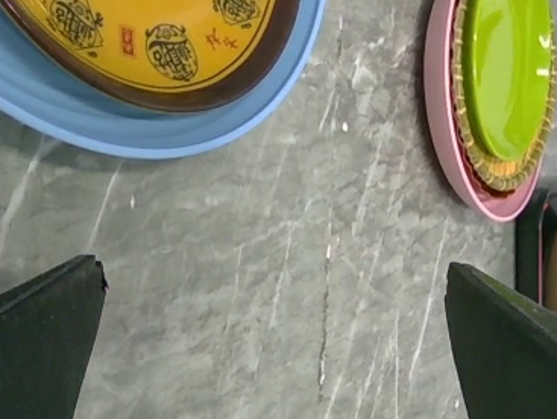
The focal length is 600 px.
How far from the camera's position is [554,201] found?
0.568m

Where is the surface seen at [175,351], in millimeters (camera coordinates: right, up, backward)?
(-41, -57, -239)

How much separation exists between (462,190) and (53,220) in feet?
0.902

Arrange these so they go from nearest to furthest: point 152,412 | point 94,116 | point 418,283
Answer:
point 94,116 < point 152,412 < point 418,283

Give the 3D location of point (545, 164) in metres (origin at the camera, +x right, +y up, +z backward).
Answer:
(0.271, 0.045, -0.591)

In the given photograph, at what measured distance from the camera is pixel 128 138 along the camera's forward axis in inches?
7.76

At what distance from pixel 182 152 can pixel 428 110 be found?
0.719 ft

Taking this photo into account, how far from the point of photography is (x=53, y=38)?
178 mm

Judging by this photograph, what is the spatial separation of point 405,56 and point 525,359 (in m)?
0.306

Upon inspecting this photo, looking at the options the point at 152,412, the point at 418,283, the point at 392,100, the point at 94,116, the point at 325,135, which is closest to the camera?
the point at 94,116

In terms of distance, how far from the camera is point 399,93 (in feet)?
1.207

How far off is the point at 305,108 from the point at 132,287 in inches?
5.08

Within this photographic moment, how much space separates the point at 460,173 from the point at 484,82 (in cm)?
6.9

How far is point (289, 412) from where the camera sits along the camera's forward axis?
0.294 metres

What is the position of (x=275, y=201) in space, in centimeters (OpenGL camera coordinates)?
(-0.1, 0.4, -28.2)

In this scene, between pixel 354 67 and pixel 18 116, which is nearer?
pixel 18 116

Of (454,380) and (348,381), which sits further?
(454,380)

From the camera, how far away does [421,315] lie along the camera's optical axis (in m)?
0.395

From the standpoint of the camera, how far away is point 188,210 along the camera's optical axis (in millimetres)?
243

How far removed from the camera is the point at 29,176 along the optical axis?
19.3 cm

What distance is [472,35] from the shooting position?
14.40 inches

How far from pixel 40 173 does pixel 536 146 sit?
0.405 meters

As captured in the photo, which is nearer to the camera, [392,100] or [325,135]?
[325,135]
